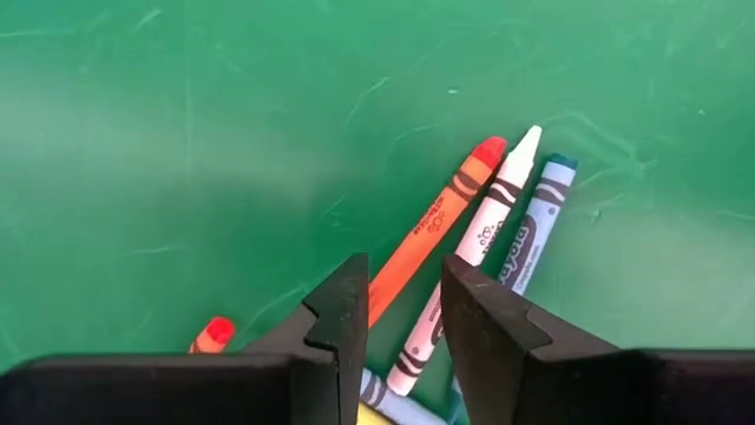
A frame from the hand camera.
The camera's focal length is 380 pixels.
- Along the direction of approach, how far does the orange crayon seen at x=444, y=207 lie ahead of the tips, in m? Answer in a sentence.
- The forward offset of the orange crayon seen at x=444, y=207 from the gripper's fingertips along the approach axis is 0.013 m.
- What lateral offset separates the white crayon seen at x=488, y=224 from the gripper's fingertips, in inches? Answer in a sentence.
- Measured left/right from the fingertips, the white crayon seen at x=488, y=224 sits 0.9 in right.
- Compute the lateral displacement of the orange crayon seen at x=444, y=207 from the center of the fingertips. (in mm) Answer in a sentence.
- In the left-right direction, the orange crayon seen at x=444, y=207 is displaced from the claw by 10 mm right.
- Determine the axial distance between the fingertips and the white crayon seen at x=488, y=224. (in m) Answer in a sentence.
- Counting only the direction the gripper points, the white crayon seen at x=488, y=224 is ahead of the jaw tips by 0.010 m.
